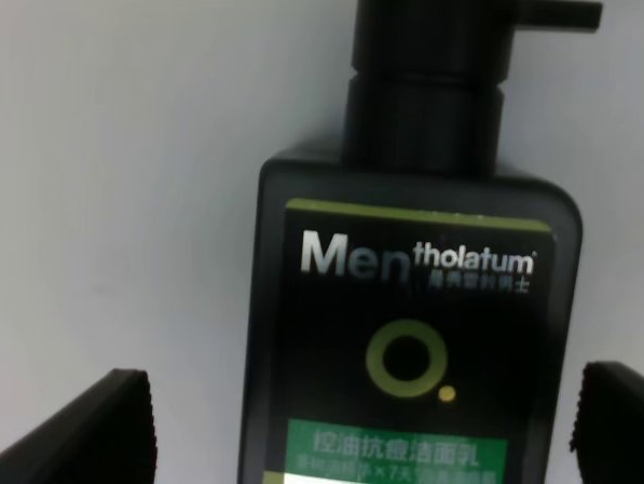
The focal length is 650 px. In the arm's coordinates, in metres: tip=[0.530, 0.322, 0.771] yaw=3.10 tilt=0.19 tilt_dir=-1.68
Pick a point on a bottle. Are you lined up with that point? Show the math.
Bottle: at (410, 322)
Spot straight below the gripper: (362, 378)
Error right in the picture ≈ 0.010 m
Error up in the picture ≈ 0.011 m
Picture right, in the arm's axes = (cos(yaw), sin(yaw)) = (cos(3.10), sin(3.10)) = (-0.999, 0.042)
Picture up, in the arm's axes = (-sin(yaw), cos(yaw)) = (-0.042, -0.999)
Move = error right × picture right + error up × picture up = 0.010 × (-0.999, 0.042) + 0.011 × (-0.042, -0.999) = (-0.010, -0.011) m
Target = tip + move = (0.530, 0.322) + (-0.010, -0.011) = (0.520, 0.311) m
Length of the move = √((-0.010)² + (-0.011)²) = 0.015 m
Lined up (within 0.02 m)? 0.015 < 0.02, so yes
